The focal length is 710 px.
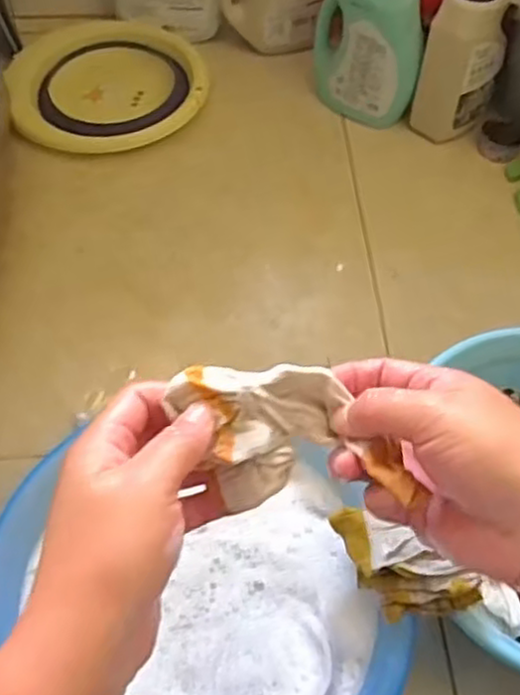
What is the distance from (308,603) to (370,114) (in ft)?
2.469

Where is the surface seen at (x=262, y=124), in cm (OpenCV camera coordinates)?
(0.4, -34.5, 108.4)

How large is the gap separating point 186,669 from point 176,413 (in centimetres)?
40.2

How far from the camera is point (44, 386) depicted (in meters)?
0.850

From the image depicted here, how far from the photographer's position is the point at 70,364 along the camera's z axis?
0.869 m

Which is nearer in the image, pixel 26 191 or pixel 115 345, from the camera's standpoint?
pixel 115 345

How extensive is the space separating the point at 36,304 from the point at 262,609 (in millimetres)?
464

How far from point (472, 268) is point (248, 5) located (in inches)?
22.46

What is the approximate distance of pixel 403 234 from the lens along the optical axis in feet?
3.341

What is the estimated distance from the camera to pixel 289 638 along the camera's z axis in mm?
646

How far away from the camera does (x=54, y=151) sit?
3.514 feet

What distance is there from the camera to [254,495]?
32.2cm

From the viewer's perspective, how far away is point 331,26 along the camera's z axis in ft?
3.464

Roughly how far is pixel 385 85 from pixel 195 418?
2.928 feet

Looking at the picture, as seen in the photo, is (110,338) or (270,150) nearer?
(110,338)

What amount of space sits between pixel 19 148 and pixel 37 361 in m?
0.386

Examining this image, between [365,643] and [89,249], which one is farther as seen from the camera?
[89,249]

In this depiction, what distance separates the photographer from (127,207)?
3.349 feet

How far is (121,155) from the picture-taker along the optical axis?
1.080 meters

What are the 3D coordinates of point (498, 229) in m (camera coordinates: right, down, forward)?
(0.345, -0.170, 1.018)

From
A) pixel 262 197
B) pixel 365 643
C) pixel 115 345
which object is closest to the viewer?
pixel 365 643

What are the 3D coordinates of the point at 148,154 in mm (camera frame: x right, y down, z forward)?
(-172, -297, 1082)

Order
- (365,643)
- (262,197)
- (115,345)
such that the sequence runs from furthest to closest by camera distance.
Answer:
(262,197) > (115,345) > (365,643)
